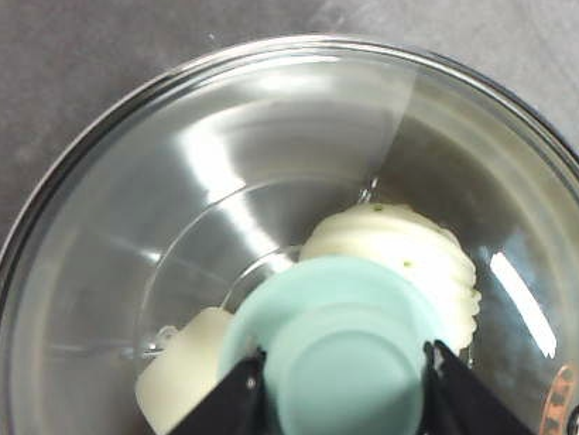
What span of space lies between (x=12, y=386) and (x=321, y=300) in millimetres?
84

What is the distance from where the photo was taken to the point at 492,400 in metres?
0.09

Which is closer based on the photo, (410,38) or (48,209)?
(48,209)

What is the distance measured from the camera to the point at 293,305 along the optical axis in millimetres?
117

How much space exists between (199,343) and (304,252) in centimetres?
4.0

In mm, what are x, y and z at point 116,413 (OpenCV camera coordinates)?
(-46, 52, 176)

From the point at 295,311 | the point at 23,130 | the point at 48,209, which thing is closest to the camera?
the point at 295,311

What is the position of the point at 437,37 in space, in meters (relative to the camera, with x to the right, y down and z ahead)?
(0.073, -0.089, 0.311)

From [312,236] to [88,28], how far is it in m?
0.18

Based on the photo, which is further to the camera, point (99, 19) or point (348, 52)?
point (99, 19)

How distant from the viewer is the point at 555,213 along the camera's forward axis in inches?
6.33

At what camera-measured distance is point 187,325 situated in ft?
0.64

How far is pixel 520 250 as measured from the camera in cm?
16.7

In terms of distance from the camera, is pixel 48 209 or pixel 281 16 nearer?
pixel 48 209

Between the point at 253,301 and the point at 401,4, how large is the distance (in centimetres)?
23.2

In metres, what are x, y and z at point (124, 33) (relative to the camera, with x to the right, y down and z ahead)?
(-0.075, -0.085, 0.303)

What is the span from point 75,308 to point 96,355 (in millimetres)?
15

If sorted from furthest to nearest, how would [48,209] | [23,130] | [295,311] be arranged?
[23,130], [48,209], [295,311]

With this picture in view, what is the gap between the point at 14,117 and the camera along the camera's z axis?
11.78 inches

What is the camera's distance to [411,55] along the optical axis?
160 millimetres

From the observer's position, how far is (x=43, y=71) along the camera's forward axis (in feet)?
0.99

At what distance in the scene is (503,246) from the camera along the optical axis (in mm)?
170

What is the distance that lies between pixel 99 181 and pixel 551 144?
113 mm
